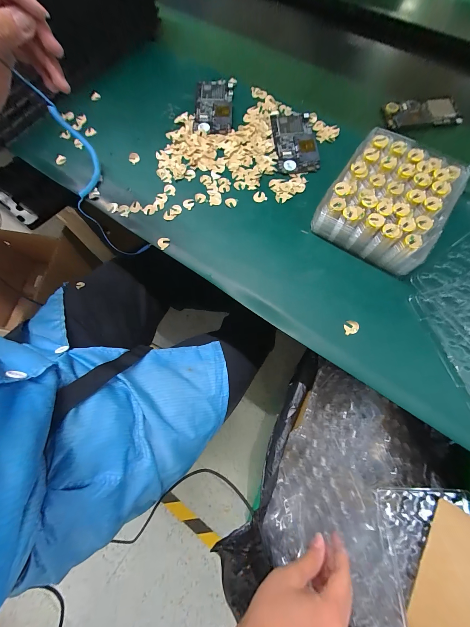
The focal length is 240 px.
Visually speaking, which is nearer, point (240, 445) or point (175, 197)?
point (175, 197)

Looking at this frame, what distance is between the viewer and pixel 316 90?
42.4 centimetres

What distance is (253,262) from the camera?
0.338 m

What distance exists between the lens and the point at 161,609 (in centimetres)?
77.6

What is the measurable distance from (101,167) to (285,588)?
2.020ft

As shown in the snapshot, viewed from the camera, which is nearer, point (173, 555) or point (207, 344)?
point (207, 344)

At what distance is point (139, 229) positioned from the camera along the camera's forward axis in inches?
13.68

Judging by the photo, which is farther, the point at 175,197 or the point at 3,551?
the point at 175,197

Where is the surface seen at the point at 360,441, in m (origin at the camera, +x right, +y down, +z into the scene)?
(0.198, 0.202, 0.379)

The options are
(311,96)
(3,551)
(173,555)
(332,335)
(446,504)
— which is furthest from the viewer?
(173,555)

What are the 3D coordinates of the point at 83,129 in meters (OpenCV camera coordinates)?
(-0.242, -0.294, 0.384)

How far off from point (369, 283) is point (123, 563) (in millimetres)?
1150

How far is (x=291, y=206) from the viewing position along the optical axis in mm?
355

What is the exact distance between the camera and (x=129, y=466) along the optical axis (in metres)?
0.351

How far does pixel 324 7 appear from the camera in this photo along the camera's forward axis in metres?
0.358

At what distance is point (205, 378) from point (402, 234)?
1.227 ft

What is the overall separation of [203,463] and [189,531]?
0.730 feet

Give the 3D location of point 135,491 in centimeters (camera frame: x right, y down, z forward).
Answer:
(-15.0, 26.8, 36.2)

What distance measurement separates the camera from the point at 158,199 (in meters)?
0.359

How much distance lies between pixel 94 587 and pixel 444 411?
45.19 inches

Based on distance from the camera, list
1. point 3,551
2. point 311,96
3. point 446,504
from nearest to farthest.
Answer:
point 3,551 < point 446,504 < point 311,96

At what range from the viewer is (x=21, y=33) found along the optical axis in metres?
0.198

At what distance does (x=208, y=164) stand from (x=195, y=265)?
168 mm
